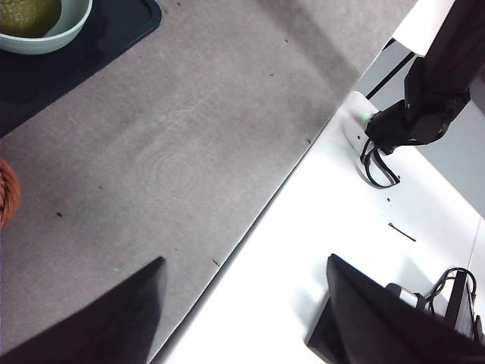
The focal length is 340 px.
> If an object at the centre and the bowl located at (16, 45) were listed from left to right, would the bowl located at (16, 45) be listed before or after the centre object? Answer in JSON.
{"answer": "before"}
> Is less or more of the avocado located at (24, 18) found on the photo's right half than on its left half? Answer in JSON.
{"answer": "less"}
